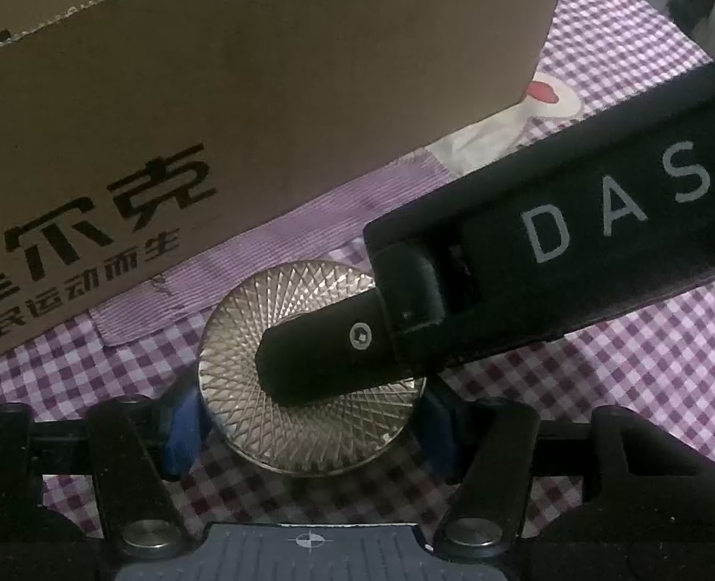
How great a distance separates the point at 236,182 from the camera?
0.558 feet

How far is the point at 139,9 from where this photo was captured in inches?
3.99

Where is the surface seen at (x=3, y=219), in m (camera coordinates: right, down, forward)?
(-0.095, -0.018, 0.125)

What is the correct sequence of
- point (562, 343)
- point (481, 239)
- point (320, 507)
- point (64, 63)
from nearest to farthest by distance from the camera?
point (481, 239) < point (64, 63) < point (320, 507) < point (562, 343)

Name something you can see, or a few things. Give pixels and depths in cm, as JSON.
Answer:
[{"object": "purple checked tablecloth", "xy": [639, 387], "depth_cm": 17.3}, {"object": "cardboard box", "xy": [239, 96], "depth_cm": 14.1}, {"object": "faceted gold lid", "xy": [311, 438], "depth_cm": 12.4}]

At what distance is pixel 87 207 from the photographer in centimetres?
14.1

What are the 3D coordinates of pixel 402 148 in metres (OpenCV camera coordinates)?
(0.018, -0.055, 0.210)

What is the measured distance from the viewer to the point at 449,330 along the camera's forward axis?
77 millimetres

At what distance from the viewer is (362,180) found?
210mm

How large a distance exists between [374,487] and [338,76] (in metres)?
0.124

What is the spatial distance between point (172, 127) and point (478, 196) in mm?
97

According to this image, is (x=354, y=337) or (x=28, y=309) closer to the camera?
(x=354, y=337)

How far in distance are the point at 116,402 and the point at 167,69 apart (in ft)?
0.259

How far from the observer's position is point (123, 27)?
0.103 meters

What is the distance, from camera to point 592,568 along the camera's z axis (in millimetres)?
56

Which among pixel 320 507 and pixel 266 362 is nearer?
pixel 266 362

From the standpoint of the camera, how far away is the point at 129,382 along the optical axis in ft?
0.553

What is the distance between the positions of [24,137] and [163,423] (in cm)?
7.5
